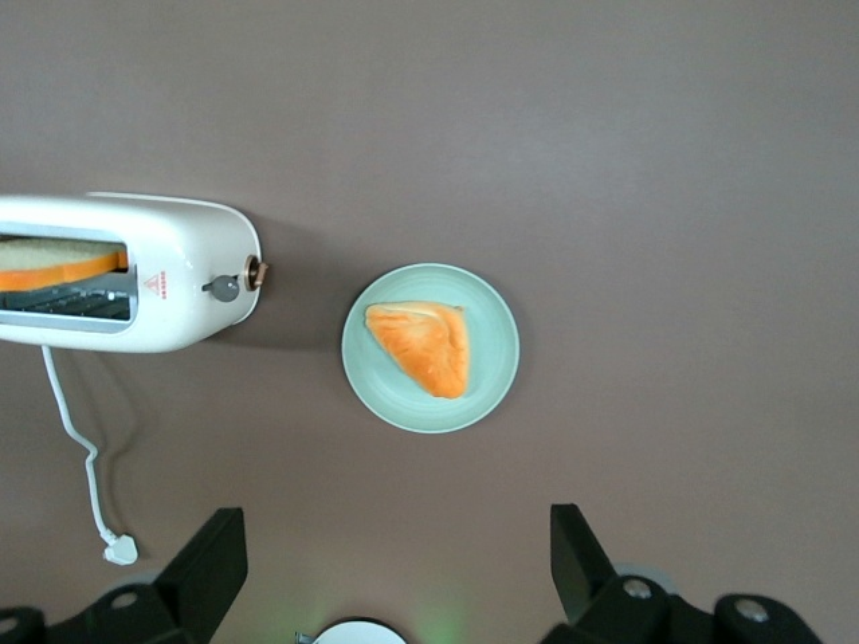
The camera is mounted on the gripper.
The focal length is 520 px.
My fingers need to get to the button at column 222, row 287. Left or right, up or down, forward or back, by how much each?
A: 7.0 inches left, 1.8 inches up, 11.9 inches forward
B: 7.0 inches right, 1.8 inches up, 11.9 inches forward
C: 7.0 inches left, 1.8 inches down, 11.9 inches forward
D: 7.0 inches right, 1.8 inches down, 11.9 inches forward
A

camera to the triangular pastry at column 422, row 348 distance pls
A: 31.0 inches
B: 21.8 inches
B

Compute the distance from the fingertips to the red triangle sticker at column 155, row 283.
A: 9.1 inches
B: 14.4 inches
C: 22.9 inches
B

